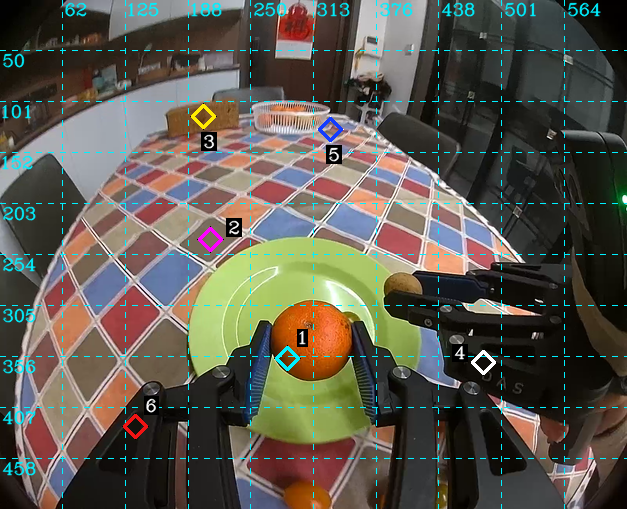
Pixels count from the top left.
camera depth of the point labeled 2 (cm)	31
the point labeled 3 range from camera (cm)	63
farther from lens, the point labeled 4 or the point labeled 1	point labeled 1
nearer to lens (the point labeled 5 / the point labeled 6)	point labeled 6
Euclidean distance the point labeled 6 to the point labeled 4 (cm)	12
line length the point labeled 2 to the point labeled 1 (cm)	25
